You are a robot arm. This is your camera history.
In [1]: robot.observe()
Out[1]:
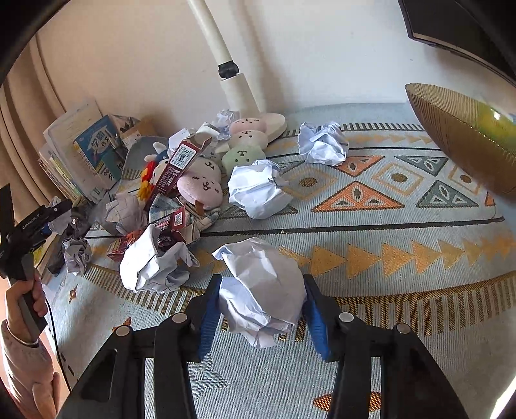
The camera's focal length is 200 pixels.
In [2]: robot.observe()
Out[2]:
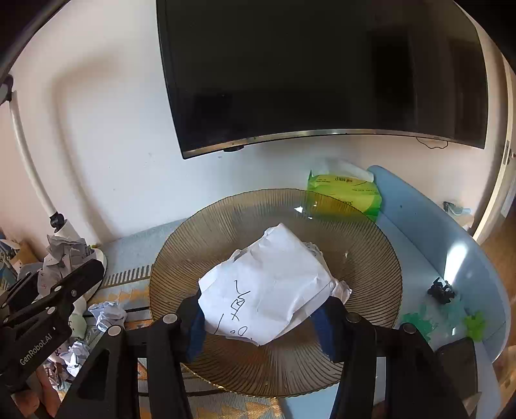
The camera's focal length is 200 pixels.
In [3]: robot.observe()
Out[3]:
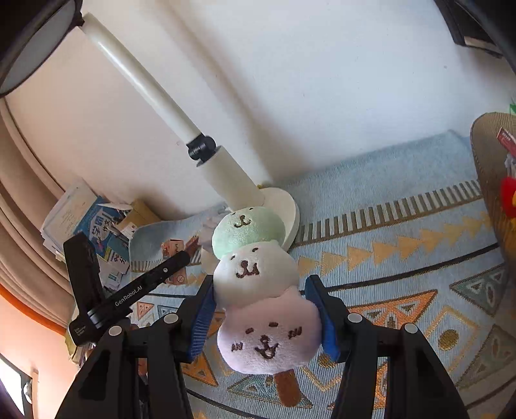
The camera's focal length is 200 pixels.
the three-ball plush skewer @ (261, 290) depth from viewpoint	9.4 cm.
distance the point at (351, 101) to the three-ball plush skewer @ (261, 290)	23.4 cm.
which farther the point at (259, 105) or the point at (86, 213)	The point at (86, 213).
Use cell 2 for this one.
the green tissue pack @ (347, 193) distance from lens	28.2 cm.
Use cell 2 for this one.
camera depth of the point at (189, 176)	32.8 cm.
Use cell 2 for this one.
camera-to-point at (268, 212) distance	29.2 cm.
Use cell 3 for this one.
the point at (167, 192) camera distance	35.1 cm.
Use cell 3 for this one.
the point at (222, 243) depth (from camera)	12.1 cm.
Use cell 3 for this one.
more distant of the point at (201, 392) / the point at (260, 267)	The point at (201, 392).
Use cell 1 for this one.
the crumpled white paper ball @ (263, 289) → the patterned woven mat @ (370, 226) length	9.7 cm.
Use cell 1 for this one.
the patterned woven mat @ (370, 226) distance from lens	13.1 cm.
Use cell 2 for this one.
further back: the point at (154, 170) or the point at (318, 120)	The point at (154, 170).
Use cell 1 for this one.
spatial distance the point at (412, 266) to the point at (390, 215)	4.6 cm.
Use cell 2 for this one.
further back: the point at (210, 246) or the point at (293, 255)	The point at (210, 246).
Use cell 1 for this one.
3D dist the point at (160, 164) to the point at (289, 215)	19.8 cm.
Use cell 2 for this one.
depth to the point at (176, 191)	34.0 cm.
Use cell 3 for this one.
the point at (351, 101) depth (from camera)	18.7 cm.
